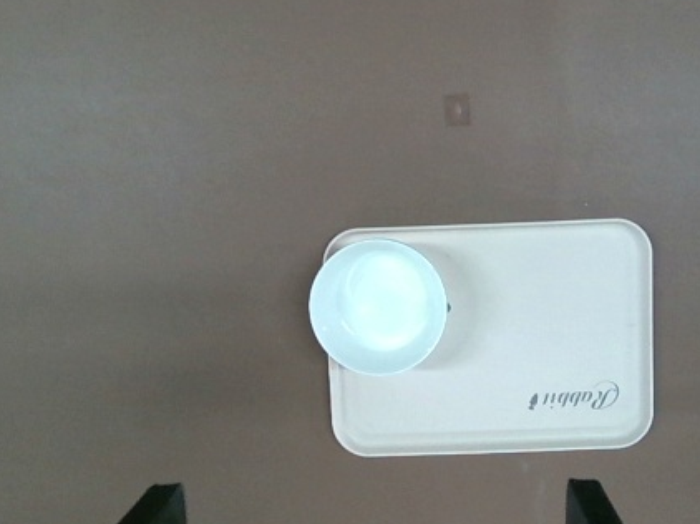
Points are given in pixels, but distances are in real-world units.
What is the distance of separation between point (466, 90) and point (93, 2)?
35.6cm

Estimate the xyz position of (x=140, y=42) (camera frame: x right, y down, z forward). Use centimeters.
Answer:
(-19.4, -20.5, 61.6)

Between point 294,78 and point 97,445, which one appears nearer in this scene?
point 294,78

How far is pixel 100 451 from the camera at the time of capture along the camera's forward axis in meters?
0.665

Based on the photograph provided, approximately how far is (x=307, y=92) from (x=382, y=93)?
69 millimetres

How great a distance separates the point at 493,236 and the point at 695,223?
0.623 feet

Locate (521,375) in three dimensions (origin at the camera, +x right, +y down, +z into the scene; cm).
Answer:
(16.4, 10.8, 60.2)

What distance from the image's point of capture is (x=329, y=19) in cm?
59.1

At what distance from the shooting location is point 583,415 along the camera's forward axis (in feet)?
1.961

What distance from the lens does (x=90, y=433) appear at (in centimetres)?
66.4

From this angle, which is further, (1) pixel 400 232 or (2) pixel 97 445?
(2) pixel 97 445

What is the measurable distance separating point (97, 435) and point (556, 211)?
0.497m

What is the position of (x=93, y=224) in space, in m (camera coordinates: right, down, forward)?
(-0.243, -0.036, 0.641)

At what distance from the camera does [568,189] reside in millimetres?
580

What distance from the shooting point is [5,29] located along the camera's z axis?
631mm

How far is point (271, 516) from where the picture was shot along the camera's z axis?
650mm

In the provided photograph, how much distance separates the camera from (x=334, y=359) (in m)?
0.570

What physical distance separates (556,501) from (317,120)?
0.433m

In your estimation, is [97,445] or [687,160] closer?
[687,160]

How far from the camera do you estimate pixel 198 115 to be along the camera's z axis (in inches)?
24.28

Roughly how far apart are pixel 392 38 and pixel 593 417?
0.404 meters
